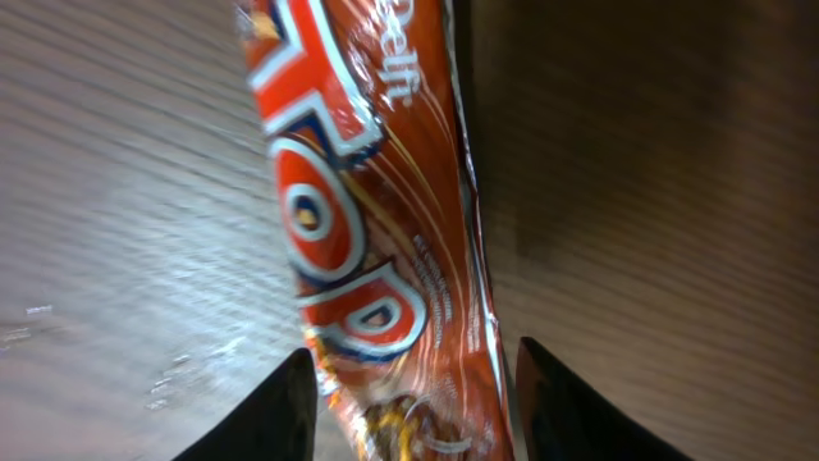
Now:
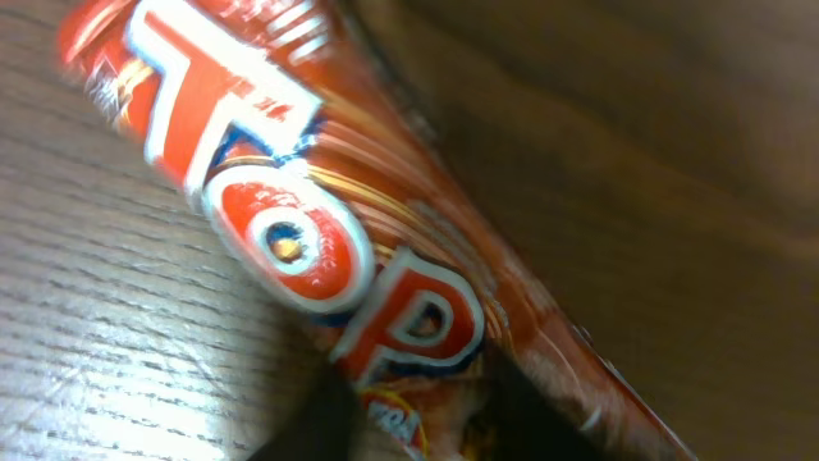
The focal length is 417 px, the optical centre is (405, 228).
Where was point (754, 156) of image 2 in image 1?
out of view
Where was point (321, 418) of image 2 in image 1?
on the gripper
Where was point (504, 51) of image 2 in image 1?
out of view
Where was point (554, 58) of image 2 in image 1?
out of view
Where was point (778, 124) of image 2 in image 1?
out of view
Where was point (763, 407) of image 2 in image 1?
out of view
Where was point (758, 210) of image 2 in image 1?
out of view
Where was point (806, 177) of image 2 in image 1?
out of view
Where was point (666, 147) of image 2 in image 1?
out of view
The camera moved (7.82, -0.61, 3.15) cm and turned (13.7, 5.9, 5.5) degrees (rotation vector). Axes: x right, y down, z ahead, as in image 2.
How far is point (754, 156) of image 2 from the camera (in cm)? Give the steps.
In image 1: out of view, so can't triangulate
Depth by eye ≈ 12.0 cm
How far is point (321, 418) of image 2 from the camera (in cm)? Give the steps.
In image 1: it moves with the camera, so can't triangulate
Depth by eye ≈ 6.6 cm
